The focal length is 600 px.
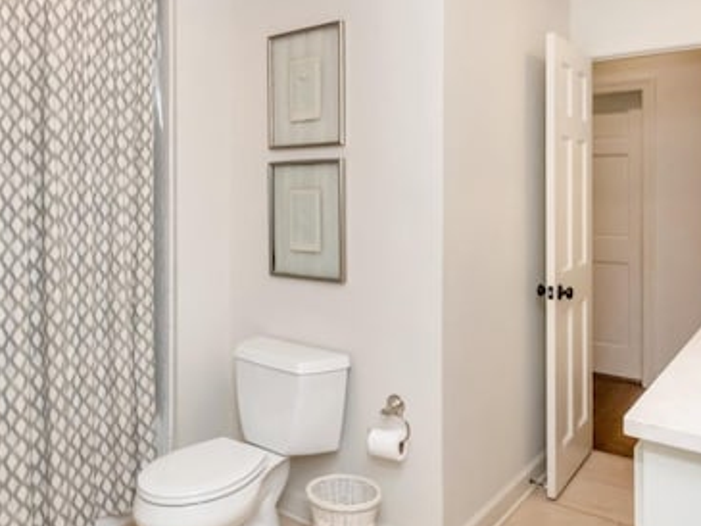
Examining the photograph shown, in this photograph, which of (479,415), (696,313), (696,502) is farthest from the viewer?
(696,313)

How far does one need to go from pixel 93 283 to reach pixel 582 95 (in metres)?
2.22

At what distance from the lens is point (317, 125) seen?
2235 millimetres

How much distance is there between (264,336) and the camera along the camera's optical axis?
8.13 ft

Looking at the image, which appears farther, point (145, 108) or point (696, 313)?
point (696, 313)

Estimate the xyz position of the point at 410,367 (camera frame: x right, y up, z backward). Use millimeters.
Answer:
(208, -353, -2059)

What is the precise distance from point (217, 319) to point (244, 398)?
44cm

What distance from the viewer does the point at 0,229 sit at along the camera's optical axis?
1.99 metres

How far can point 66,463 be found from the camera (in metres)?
2.21

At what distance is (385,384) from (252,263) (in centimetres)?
79

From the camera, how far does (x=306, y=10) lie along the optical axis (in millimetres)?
2234

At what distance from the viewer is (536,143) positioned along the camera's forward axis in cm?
253

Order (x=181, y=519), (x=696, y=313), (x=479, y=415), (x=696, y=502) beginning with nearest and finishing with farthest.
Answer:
(x=696, y=502) < (x=181, y=519) < (x=479, y=415) < (x=696, y=313)

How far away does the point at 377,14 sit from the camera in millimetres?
2021

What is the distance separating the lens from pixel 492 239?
88.1 inches

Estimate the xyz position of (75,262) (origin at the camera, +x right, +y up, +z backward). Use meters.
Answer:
(-0.97, 0.01, -2.18)

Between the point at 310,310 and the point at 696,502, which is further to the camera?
the point at 310,310

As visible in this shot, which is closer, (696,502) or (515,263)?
(696,502)

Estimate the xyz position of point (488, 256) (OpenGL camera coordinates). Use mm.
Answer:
(524, 29, -2221)

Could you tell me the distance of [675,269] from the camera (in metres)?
3.74

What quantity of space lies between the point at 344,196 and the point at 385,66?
1.59 feet

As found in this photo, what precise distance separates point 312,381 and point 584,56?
191 centimetres

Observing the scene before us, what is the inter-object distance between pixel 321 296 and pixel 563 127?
125cm
